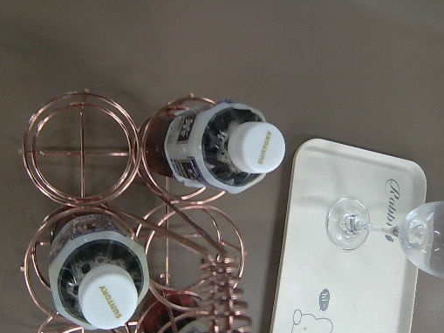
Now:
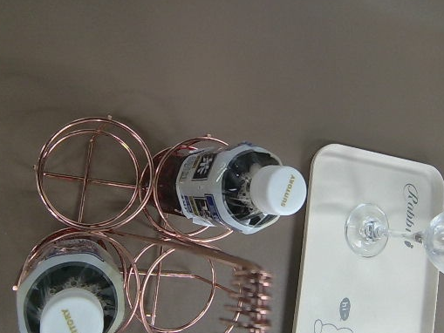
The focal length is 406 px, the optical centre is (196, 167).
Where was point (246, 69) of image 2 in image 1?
[232, 62]
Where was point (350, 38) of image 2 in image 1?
[337, 35]
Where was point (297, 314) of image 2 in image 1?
[276, 303]
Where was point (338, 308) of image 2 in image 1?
[317, 298]
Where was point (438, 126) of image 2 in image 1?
[422, 124]
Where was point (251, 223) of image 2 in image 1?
moved
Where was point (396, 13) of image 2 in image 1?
[384, 11]
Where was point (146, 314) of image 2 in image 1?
hidden
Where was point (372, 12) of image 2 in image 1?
[359, 9]
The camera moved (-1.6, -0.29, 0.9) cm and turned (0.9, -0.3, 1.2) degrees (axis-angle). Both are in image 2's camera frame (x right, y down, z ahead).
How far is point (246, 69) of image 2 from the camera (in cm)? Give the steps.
In image 1: (232, 62)
Lens distortion: small
Corrected for the turn = (232, 62) rotated by (-0.9, 0.3, -1.2) degrees = (232, 68)
Disparity in x = 232 - 246 = -14 px
Pixels from centre = 232 - 196 = 36 px
Depth = (focal length * move right - pixels from centre * move ahead) / disparity = (406 * (-1.6) - 36 * 0.9) / (-14) = (-649.6 - 32.4) / (-14) = -682 / (-14) = 48.7 cm
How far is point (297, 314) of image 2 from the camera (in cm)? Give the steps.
In image 1: (276, 303)
Lens distortion: small
Corrected for the turn = (276, 303) rotated by (-0.9, 0.3, -1.2) degrees = (282, 309)
Disparity in x = 282 - 297 = -15 px
Pixels from centre = 282 - 196 = 86 px
Depth = (focal length * move right - pixels from centre * move ahead) / disparity = (406 * (-1.6) - 86 * 0.9) / (-15) = (-649.6 - 77.4) / (-15) = -727 / (-15) = 48.5 cm
